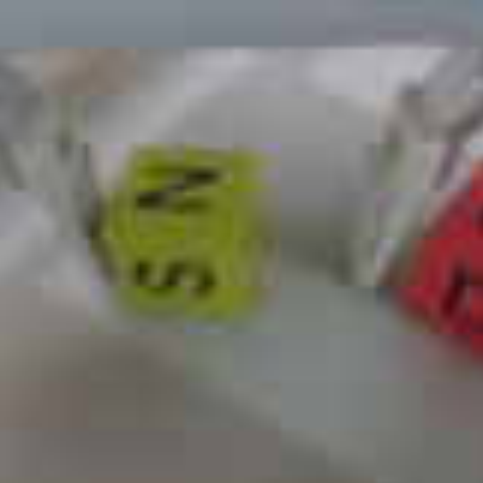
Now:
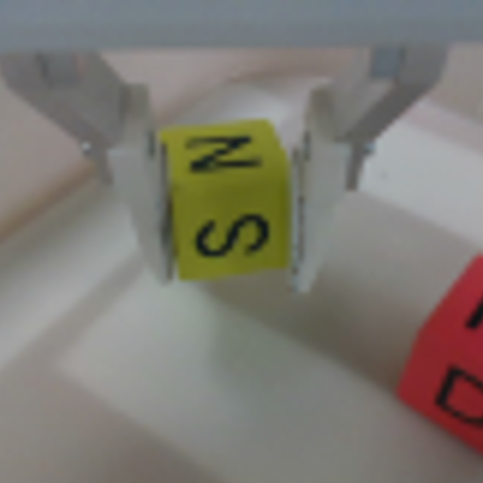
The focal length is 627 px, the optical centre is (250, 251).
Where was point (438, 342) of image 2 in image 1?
[446, 244]
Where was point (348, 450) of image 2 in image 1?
[350, 363]
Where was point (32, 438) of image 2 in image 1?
[16, 359]
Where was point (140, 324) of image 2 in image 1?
hidden
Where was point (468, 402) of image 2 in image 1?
[477, 308]
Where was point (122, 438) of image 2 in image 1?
[111, 357]
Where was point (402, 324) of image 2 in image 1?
[405, 237]
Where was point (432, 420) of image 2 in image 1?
[437, 331]
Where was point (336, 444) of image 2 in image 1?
[337, 358]
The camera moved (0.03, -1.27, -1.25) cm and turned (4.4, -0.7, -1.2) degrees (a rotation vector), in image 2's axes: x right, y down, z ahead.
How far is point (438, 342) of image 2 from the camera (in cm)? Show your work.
Match in image 1: (446, 244)
Lens distortion: small
With the camera's turn undone = (446, 244) rotated by (-4.4, 0.7, 1.2) degrees = (455, 296)
Disparity in y = 296 − 342 = -46 px
Pixels from centre = 296 − 251 = 45 px
Depth = (focal length × move down − pixels from centre × move ahead) ÷ disparity = (627 × (-1.27) − 45 × (-1.25)) ÷ (-46) = (-796.29 − (-56.25)) ÷ (-46) = -740.04 ÷ (-46) = 16.1 cm
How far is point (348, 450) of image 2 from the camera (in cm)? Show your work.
Match in image 1: (350, 363)
Lens distortion: small
With the camera's turn undone = (350, 363) rotated by (-4.4, 0.7, 1.2) degrees = (357, 416)
Disparity in y = 416 − 450 = -34 px
Pixels from centre = 416 − 251 = 165 px
Depth = (focal length × move down − pixels from centre × move ahead) ÷ disparity = (627 × (-1.27) − 165 × (-1.25)) ÷ (-34) = (-796.29 − (-206.25)) ÷ (-34) = -590.04 ÷ (-34) = 17.4 cm
